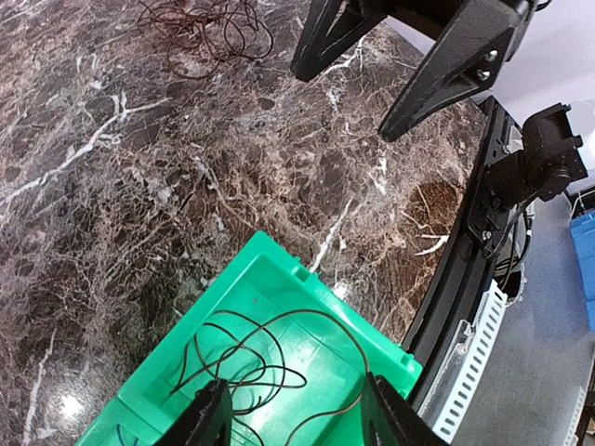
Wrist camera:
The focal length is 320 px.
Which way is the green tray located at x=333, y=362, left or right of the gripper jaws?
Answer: right
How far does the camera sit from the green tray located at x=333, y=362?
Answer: 24.4 cm
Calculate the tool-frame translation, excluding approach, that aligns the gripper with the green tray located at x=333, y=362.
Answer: right 3.3 cm and down 11.5 cm
